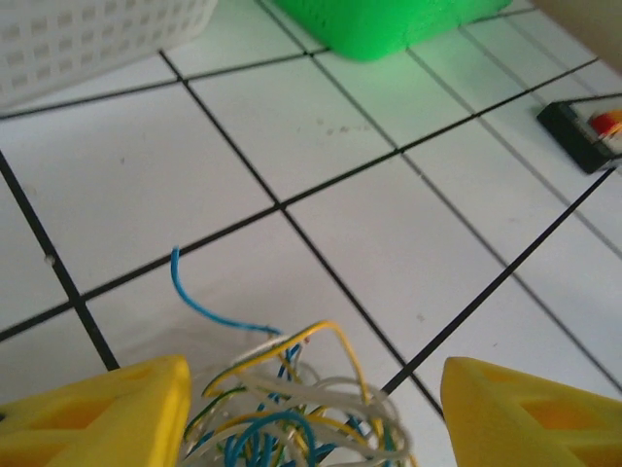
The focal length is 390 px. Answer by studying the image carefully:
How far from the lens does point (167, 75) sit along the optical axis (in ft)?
0.732

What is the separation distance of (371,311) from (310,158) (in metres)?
0.095

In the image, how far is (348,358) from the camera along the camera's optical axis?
0.168m

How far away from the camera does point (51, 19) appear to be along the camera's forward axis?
14.9 cm

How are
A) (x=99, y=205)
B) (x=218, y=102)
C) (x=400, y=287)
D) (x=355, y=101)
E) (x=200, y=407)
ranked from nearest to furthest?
(x=200, y=407), (x=99, y=205), (x=400, y=287), (x=218, y=102), (x=355, y=101)

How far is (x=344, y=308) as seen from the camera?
180 millimetres

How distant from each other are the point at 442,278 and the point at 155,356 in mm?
146

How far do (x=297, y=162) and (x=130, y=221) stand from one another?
95 mm

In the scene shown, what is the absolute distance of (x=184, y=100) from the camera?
21.7cm

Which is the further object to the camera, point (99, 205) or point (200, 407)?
point (99, 205)

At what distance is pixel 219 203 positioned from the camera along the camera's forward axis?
18.9cm

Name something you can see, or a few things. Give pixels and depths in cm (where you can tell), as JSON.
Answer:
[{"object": "cables", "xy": [293, 413]}, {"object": "worktop", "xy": [437, 224], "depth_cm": 22.9}]

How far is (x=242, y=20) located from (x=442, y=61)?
0.176 meters

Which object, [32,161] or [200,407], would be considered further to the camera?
[32,161]

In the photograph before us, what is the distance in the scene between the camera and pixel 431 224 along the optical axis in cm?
22.7

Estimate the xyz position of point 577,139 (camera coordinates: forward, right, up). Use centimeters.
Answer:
(31.2, 22.0, 7.9)

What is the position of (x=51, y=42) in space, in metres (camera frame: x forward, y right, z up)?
(0.159, -0.108, 0.081)

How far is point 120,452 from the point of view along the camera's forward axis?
0.203 feet
